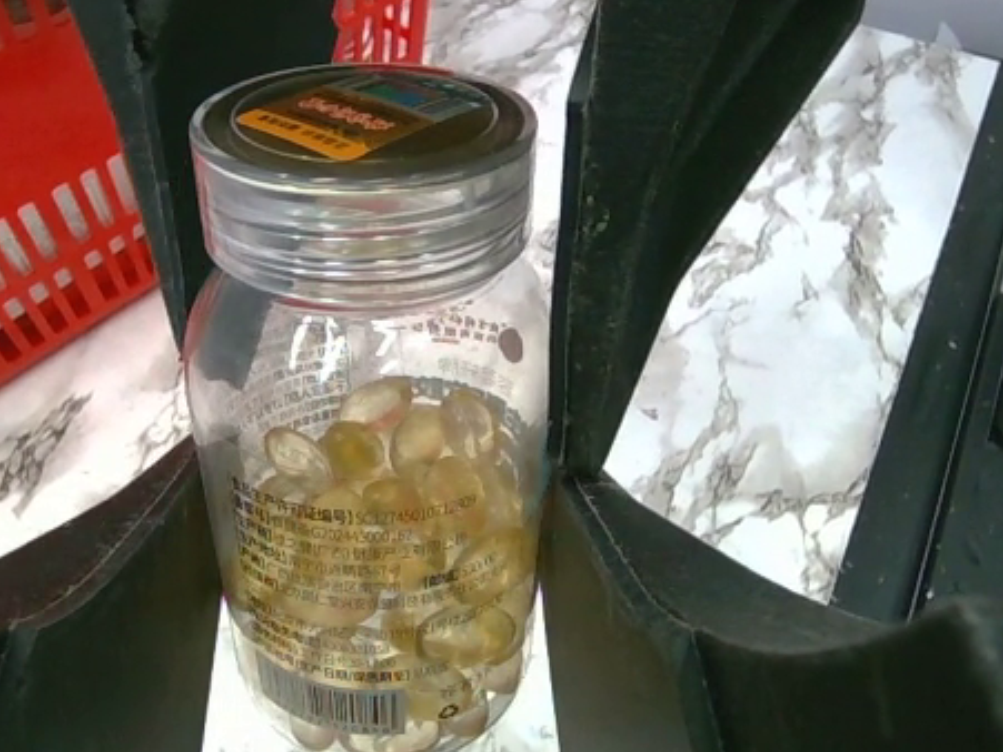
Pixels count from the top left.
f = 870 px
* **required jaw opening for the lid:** 3.6cm
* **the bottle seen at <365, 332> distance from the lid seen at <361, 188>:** 1.7cm
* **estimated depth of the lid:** 8.5cm
